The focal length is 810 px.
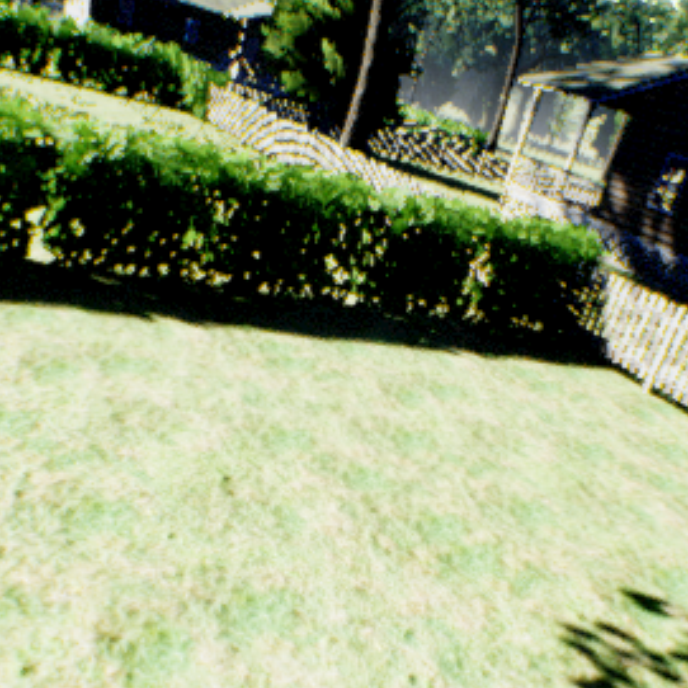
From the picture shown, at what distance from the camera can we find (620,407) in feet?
38.3

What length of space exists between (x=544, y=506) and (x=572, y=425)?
2.80 meters

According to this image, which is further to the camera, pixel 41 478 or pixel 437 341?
pixel 437 341

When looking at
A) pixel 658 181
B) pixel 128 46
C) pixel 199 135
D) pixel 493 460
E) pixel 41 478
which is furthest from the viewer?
pixel 128 46

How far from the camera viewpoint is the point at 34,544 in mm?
5142

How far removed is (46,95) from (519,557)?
2575 cm

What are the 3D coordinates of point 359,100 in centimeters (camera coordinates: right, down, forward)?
(48, -693, 2526)

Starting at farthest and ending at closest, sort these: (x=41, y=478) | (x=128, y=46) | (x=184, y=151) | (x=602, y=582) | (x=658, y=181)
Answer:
(x=128, y=46) → (x=658, y=181) → (x=184, y=151) → (x=602, y=582) → (x=41, y=478)

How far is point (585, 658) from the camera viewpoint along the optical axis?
5.48 m

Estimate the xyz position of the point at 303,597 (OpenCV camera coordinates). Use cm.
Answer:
(-27, 174, 533)

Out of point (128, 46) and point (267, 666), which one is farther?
point (128, 46)

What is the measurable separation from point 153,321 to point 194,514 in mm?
4317

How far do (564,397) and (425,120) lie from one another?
6072cm

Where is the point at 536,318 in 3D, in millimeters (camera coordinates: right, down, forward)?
(3212, -337, 13662)

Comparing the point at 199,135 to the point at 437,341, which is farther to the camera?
the point at 199,135

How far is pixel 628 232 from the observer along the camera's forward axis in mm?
25915

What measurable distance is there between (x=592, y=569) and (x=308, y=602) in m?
2.82

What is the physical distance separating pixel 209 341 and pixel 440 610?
5066 mm

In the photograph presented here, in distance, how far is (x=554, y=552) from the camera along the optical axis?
6.91 m

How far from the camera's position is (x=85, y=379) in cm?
778

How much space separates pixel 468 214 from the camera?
1278 centimetres

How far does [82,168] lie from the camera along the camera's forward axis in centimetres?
1008

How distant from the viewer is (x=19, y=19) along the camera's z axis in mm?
31876
